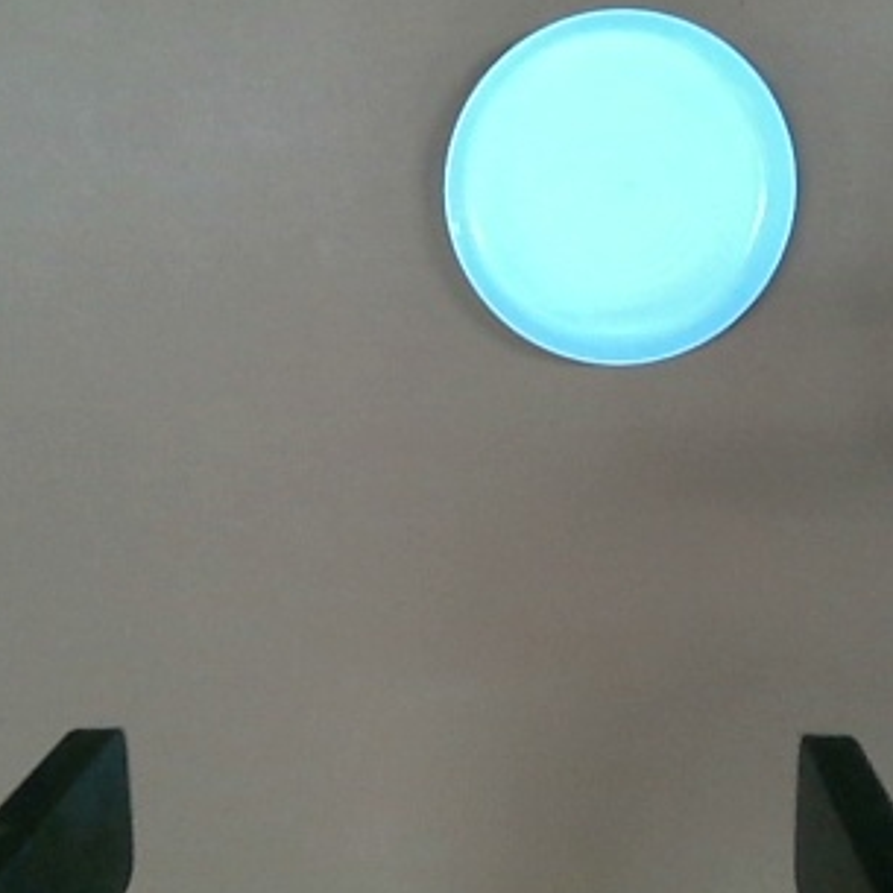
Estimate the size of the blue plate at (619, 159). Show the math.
Physical size ~ 18.5 cm
Opposite edges: (620, 10), (620, 364)
Size in the image = 364 - 10 = 354 px
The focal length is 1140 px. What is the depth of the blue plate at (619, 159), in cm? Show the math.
Depth = focal length * physical size / size in the image = 1140 * 18.5 / 354 = 59.6 cm
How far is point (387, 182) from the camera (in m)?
0.612
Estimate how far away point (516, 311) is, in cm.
61.1
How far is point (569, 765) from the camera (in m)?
0.670
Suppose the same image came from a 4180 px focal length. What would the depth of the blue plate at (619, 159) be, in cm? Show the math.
Depth = focal length * physical size / size in the image = 4180 * 18.5 / 354 = 218.4 cm
